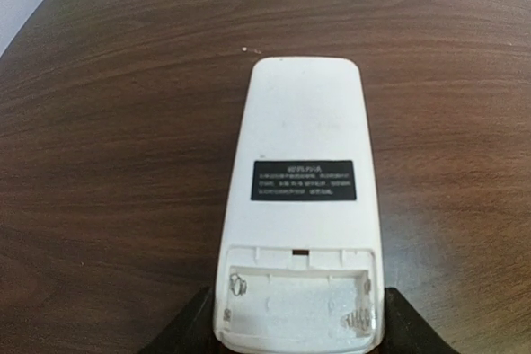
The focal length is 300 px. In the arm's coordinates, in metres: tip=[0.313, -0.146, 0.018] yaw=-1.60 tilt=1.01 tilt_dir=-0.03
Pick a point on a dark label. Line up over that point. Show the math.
Dark label: pixel (280, 181)
Going straight down, the gripper lands at: (298, 303)
Error right in the picture ≈ -0.006 m
Error up in the picture ≈ 0.042 m
Picture right, in the arm's axes = (cos(yaw), sin(yaw)) = (cos(-1.60), sin(-1.60)) = (-0.029, -1.000)
Picture up, in the arm's axes = (-sin(yaw), cos(yaw)) = (1.000, -0.029)
Move = error right × picture right + error up × picture up = -0.006 × (-0.029, -1.000) + 0.042 × (1.000, -0.029) = (0.042, 0.005) m
New position = tip + move = (0.313, -0.146) + (0.042, 0.005) = (0.355, -0.141) m
Length of the move = √(0.042² + 0.005²) = 0.042 m
Lined up to begin with (within 0.02 m)? 0.042 ≥ 0.02, so no
